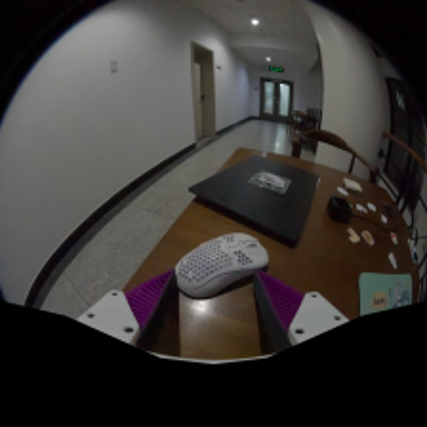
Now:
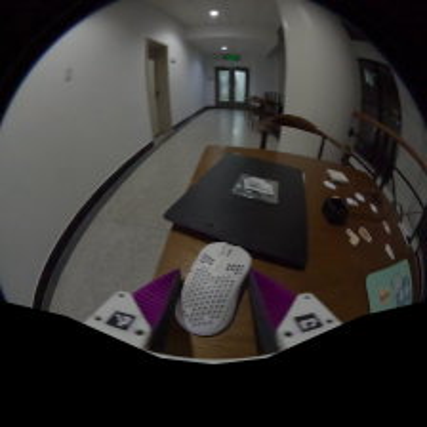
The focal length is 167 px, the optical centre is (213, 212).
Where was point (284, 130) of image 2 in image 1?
[320, 146]
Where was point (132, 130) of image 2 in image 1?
[176, 129]
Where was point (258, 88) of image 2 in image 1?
[301, 103]
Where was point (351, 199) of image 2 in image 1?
[362, 206]
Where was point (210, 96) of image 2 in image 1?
[255, 106]
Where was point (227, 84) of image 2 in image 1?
[272, 96]
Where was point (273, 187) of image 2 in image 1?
[285, 183]
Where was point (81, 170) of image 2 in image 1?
[121, 158]
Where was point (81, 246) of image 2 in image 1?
[109, 227]
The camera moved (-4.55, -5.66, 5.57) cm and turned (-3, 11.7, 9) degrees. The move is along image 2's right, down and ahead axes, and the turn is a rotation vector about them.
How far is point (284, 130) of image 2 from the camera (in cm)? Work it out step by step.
In image 1: (320, 146)
Lens distortion: too large to triangulate
Depth by eye ≈ 152.2 cm
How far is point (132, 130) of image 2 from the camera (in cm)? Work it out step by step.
In image 1: (176, 129)
Lens distortion: too large to triangulate
Depth by eye ≈ 193.5 cm
